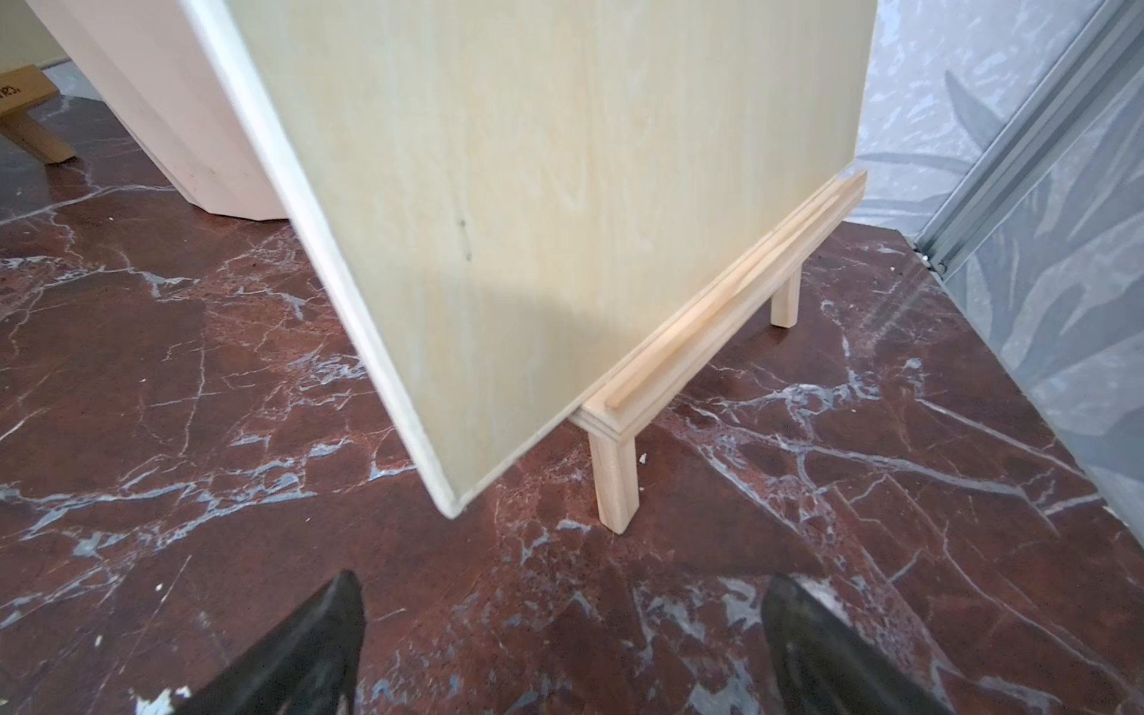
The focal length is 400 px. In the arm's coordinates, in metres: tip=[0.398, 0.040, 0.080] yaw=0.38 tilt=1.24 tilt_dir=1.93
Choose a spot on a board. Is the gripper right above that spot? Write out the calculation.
Board: pixel (530, 165)
Going straight down, the gripper lands at: (545, 656)
Gap right in the picture: about -0.012 m
Gap up in the picture: about 0.056 m
Picture right, in the arm's axes = (cos(yaw), sin(yaw)) = (cos(0.38), sin(0.38)) = (0.929, 0.371)
Picture up, in the arm's axes = (-sin(yaw), cos(yaw)) = (-0.371, 0.929)
Move = gap right * picture right + gap up * picture up = -0.012 * (0.929, 0.371) + 0.056 * (-0.371, 0.929) = (-0.032, 0.048) m
Target = tip + move = (0.398, 0.040) + (-0.032, 0.048) = (0.366, 0.088) m
Length of the move = sqrt((-0.032)^2 + 0.048^2) = 0.058 m
Lined up (within 0.02 m)? 0.058 >= 0.02, so no
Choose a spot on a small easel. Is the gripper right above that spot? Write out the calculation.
Small easel: pixel (764, 274)
Going straight down, the gripper lands at: (545, 656)
Gap right in the picture: about 0.080 m
Gap up in the picture: about 0.106 m
Picture right, in the arm's axes = (cos(yaw), sin(yaw)) = (cos(0.38), sin(0.38)) = (0.929, 0.371)
Picture up, in the arm's axes = (-sin(yaw), cos(yaw)) = (-0.371, 0.929)
Move = gap right * picture right + gap up * picture up = 0.080 * (0.929, 0.371) + 0.106 * (-0.371, 0.929) = (0.035, 0.128) m
Target = tip + move = (0.398, 0.040) + (0.035, 0.128) = (0.433, 0.168) m
Length of the move = sqrt(0.035^2 + 0.128^2) = 0.133 m
Lined up (within 0.02 m)? 0.133 >= 0.02, so no
